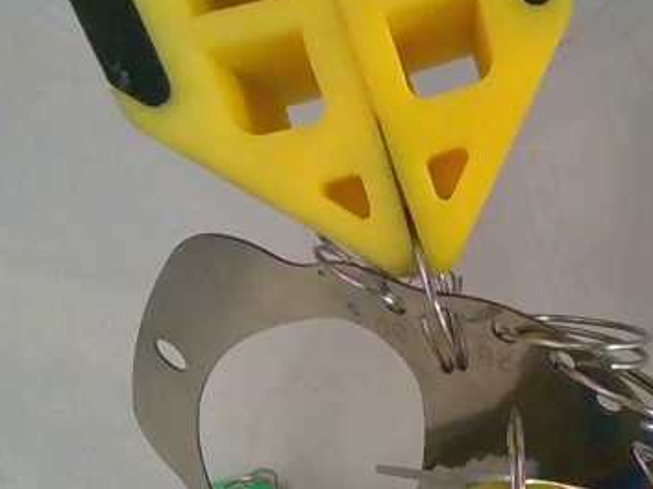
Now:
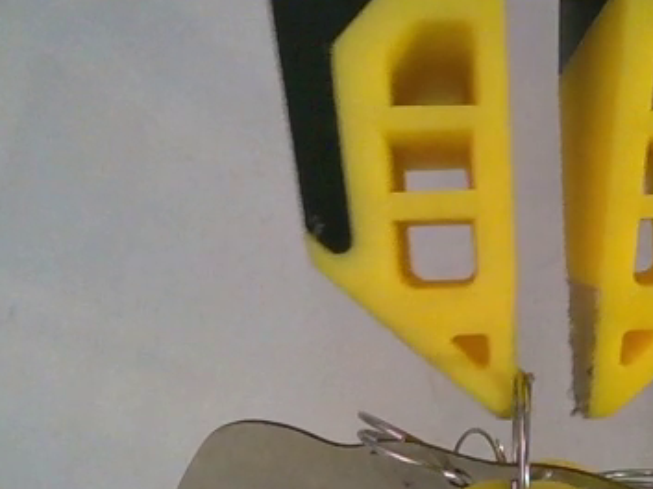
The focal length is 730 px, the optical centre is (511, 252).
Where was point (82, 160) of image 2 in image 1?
out of view
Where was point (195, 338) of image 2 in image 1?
[104, 250]
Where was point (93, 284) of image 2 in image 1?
[3, 211]
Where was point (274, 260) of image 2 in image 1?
[168, 165]
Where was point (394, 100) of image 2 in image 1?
moved
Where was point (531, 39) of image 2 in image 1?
out of view
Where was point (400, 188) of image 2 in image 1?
moved
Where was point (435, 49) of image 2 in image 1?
moved
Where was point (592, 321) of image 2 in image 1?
moved
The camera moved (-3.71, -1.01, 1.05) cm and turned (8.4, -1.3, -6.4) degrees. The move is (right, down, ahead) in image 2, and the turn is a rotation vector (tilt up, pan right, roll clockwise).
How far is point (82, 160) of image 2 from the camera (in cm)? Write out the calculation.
Match in image 1: out of view, so can't triangulate
Depth by eye ≈ 39.5 cm
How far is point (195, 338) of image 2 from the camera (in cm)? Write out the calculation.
Match in image 1: (104, 250)
Lens distortion: small
Without the rotation = (104, 250) rotated by (-8.4, 1.3, 6.4) degrees = (120, 312)
Disparity in x = 120 − 195 = -75 px
Pixels from centre = 120 − 511 = -391 px
Depth = (focal length × move right − pixels from centre × move ahead) / disparity = (730 × (-3.71) − (-391) × 1.05) / (-75) = (-2708.3 − (-410.55)) / (-75) = -2297.75 / (-75) = 30.6 cm
